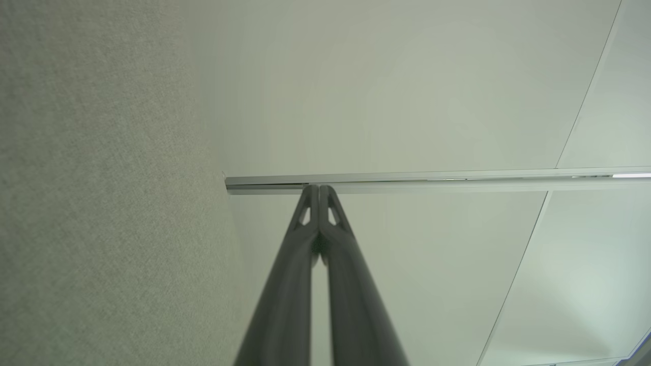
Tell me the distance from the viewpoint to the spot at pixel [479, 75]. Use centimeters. 61.3 cm.
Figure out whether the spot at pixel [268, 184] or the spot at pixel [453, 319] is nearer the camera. The spot at pixel [268, 184].
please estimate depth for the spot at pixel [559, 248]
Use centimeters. 75.9 cm.
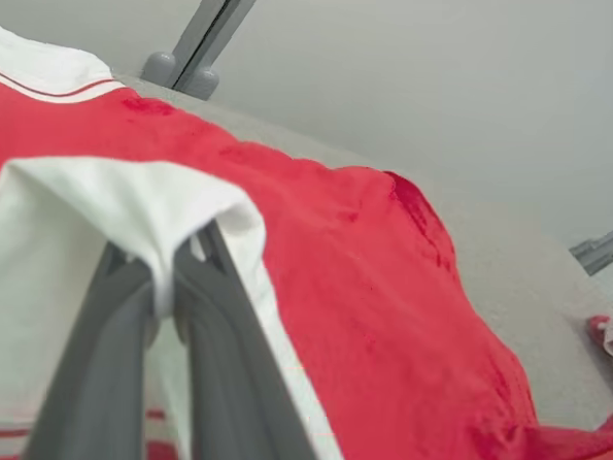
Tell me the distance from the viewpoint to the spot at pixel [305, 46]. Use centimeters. 71.1 cm.
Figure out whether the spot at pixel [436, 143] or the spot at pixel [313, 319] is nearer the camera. The spot at pixel [313, 319].
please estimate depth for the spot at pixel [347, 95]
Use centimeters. 80.5 cm.
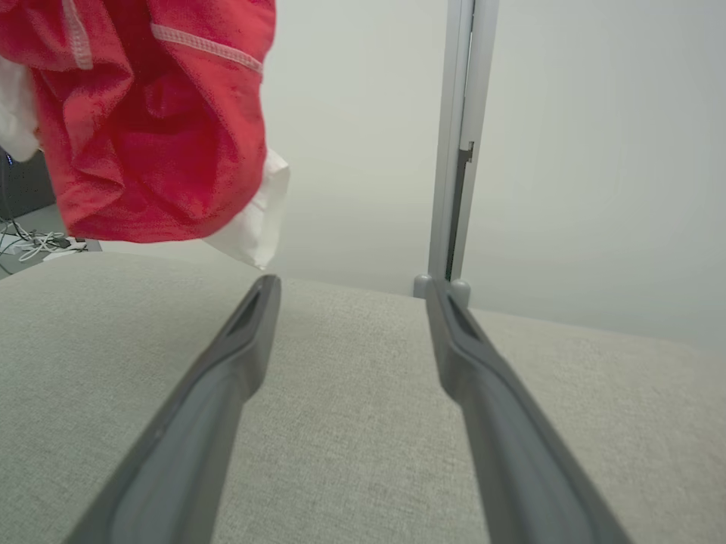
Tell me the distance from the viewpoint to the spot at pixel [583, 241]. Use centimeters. 61.4 cm.
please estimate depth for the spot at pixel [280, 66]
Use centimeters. 65.8 cm.
